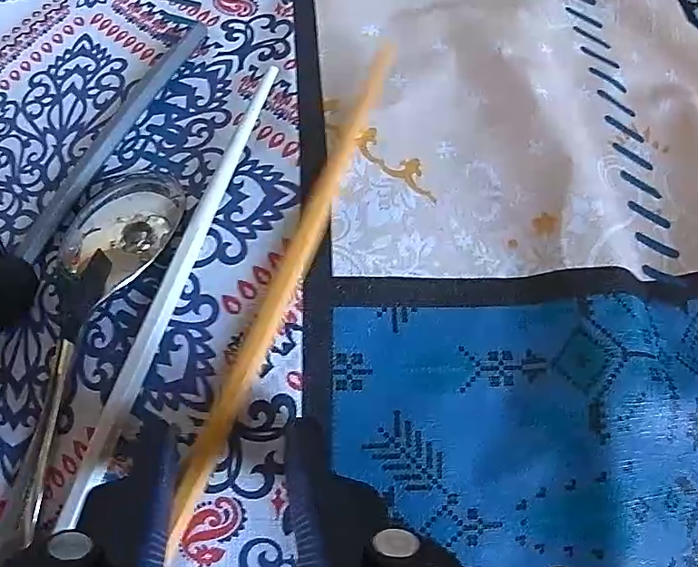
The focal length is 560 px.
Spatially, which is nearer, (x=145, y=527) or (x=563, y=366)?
(x=145, y=527)

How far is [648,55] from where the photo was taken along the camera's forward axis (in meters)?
0.17

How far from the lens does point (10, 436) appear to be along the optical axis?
121mm

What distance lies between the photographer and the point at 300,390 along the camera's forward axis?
0.13 meters

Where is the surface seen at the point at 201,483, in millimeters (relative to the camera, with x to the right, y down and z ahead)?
(-33, 46, 119)

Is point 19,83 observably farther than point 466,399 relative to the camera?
Yes

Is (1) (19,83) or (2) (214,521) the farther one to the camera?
(1) (19,83)

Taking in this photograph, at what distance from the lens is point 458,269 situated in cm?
14.1

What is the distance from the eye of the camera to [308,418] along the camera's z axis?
0.418ft

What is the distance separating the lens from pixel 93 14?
0.565 feet

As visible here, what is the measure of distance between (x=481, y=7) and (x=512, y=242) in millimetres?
90

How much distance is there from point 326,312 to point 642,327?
8.4 centimetres

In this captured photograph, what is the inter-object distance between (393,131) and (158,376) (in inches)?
3.61

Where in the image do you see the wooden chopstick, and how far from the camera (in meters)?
(284, 283), 0.134 meters

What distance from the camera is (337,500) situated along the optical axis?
0.09 meters

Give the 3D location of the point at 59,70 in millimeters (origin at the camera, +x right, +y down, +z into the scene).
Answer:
(-96, -76, 164)

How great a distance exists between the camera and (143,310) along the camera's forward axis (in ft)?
0.43

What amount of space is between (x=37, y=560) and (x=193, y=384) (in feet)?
0.21
